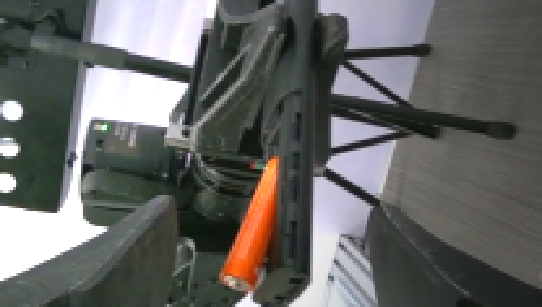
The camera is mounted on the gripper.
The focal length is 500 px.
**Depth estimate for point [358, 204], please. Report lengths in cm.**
81.5 cm

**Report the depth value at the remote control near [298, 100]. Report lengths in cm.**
16.2 cm

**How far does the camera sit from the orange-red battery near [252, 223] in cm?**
14.6 cm

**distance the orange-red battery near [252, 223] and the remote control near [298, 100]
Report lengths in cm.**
4.4 cm

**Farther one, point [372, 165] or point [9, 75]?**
point [372, 165]

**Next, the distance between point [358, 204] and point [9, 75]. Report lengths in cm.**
53.5 cm

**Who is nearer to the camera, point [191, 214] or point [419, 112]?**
point [191, 214]

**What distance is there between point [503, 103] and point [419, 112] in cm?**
9.3 cm

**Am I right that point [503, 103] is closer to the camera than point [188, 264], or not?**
no

